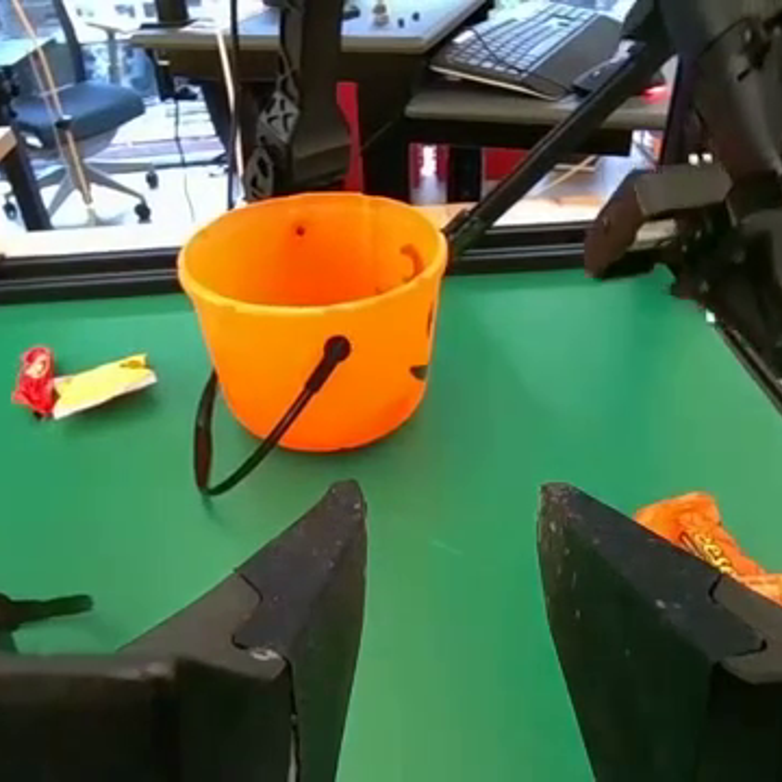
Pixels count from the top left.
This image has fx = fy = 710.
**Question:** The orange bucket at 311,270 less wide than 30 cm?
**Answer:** yep

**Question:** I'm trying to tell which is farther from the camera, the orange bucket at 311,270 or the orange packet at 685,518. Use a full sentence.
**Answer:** Of the orange bucket at 311,270 and the orange packet at 685,518, the more remote from the camera is the orange bucket.

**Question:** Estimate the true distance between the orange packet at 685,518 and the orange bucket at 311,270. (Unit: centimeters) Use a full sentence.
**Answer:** From the orange packet at 685,518 to the orange bucket at 311,270 it is 32.5 cm.

